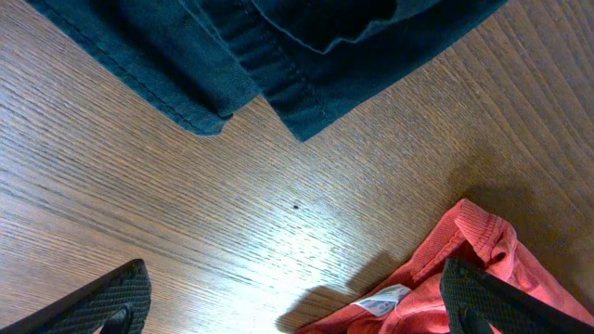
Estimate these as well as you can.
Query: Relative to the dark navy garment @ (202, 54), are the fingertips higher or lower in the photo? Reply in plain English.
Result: The fingertips are lower in the photo.
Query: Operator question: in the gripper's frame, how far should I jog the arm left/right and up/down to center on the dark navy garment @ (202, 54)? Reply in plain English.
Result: It's 2.8 cm to the left and 6.3 cm up in the gripper's frame.
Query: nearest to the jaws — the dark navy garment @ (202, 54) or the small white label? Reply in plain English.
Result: The dark navy garment, it's closer.
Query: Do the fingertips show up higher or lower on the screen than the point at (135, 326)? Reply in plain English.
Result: The fingertips are higher in the photo.
